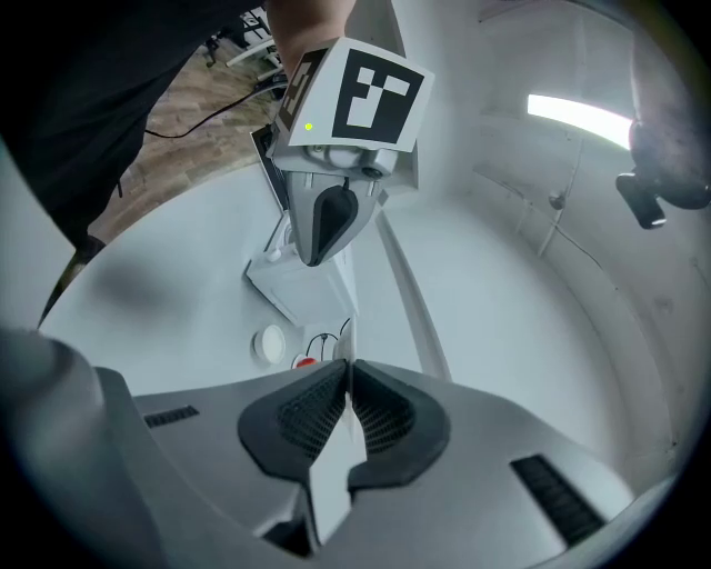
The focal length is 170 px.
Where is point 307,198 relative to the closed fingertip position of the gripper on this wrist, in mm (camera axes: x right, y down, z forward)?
(-33, -124, 27)

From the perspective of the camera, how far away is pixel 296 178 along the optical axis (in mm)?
118

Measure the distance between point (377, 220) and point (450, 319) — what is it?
2.033 metres

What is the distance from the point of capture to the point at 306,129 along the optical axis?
0.242 feet

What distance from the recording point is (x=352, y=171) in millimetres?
130

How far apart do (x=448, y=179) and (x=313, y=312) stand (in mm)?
3044

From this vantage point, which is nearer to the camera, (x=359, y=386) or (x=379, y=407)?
(x=379, y=407)

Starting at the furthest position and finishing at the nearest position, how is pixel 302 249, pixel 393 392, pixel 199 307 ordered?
pixel 199 307, pixel 302 249, pixel 393 392

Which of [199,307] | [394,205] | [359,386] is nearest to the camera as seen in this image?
[359,386]

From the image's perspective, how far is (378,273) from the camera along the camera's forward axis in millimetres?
1902

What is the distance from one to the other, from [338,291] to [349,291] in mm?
34

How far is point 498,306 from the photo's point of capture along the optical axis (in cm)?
114.4

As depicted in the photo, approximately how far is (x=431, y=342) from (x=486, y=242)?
1.365 meters

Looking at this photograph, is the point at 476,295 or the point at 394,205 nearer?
the point at 476,295

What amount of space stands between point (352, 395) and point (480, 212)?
113.37 inches

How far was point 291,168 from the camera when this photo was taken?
0.107 m

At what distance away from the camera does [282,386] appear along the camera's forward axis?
0.063 metres

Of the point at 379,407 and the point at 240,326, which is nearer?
the point at 379,407

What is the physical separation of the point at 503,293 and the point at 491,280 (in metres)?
0.173

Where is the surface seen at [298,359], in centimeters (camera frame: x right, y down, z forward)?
(-20.4, 29.1, 57.1)

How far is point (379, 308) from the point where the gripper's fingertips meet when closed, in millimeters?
1526

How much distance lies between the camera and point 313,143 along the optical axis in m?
0.083

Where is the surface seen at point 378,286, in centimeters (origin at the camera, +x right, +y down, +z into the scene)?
(26.8, 5.6, 178.5)

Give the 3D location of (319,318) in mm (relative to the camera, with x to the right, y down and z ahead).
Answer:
(-119, 132, 575)

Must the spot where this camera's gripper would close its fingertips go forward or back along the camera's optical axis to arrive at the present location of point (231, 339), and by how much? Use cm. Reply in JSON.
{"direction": "forward", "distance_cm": 21.1}

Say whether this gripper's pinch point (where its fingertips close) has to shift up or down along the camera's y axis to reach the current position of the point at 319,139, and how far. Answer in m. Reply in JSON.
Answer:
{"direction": "up", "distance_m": 0.137}

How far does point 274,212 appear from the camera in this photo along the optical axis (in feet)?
2.124
